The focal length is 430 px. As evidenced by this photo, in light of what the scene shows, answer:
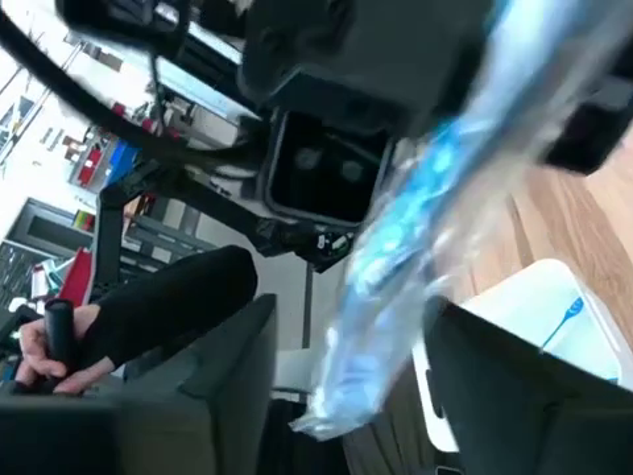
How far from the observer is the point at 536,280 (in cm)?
42.2

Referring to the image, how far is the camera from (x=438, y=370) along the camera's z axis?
0.313ft

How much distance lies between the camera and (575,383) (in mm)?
63

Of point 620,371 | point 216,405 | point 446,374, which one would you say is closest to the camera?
point 216,405

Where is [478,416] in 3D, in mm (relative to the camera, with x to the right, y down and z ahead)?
(30, 33, 78)

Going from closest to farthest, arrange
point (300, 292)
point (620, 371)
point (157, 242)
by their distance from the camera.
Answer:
point (620, 371), point (300, 292), point (157, 242)

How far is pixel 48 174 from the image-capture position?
4.485 m

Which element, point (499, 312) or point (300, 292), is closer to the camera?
point (499, 312)

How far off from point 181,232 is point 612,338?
10.987ft

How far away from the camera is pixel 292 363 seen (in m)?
1.027

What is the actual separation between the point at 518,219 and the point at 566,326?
16.0 cm

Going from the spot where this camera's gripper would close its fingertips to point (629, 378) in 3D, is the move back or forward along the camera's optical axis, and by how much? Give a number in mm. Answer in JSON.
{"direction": "forward", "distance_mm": 258}

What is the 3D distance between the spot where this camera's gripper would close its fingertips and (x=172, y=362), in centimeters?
5.2

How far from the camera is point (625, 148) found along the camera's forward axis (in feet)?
1.566

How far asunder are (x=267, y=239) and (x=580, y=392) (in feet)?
2.450

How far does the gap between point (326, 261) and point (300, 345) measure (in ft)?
5.254

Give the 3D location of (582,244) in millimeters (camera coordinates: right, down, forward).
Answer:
(292, 8, 473)

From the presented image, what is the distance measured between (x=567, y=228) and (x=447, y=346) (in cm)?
48.2

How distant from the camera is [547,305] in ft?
1.446

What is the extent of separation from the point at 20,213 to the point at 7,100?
50.76 inches

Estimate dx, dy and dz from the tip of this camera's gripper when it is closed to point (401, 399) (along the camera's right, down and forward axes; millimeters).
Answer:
(136, 257, 622)

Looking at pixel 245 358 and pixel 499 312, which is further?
pixel 499 312

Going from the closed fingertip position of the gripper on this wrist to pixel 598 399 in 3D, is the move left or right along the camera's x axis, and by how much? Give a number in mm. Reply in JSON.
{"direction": "right", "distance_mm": 30}

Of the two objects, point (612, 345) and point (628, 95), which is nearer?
point (628, 95)

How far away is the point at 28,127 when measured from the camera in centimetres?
452.5

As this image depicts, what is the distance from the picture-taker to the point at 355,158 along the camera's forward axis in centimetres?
16.5

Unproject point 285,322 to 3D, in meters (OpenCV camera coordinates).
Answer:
(-0.189, 0.512, 2.581)
